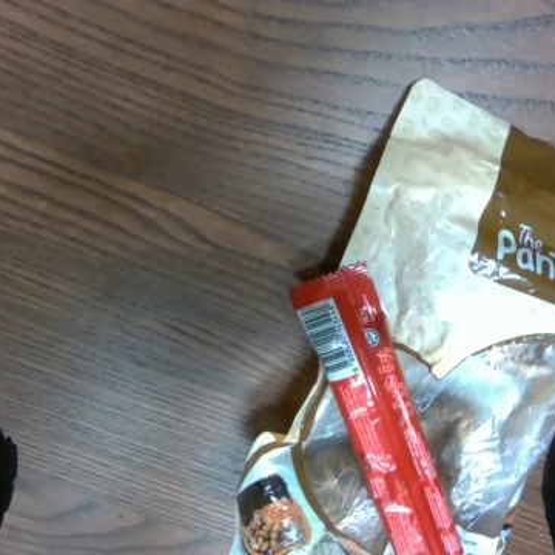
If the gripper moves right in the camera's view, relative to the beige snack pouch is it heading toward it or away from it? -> toward it
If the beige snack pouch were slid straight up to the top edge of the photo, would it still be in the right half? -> yes
